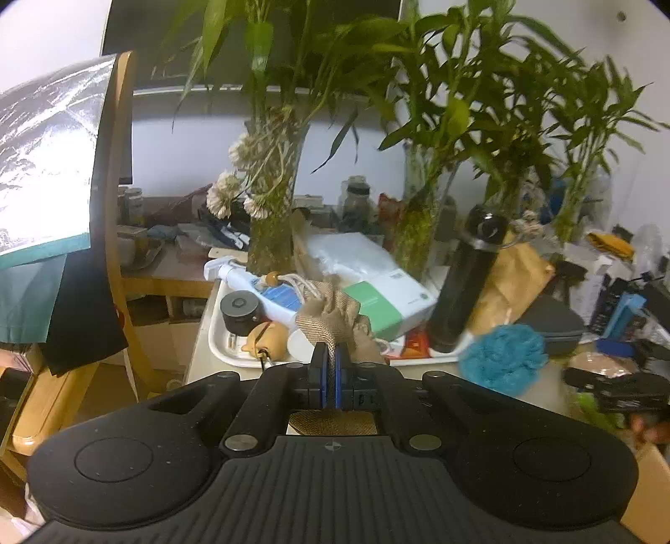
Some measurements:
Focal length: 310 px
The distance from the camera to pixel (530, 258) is 440 millimeters.
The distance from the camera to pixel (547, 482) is 41 millimeters.
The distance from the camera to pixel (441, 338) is 471 millimeters.
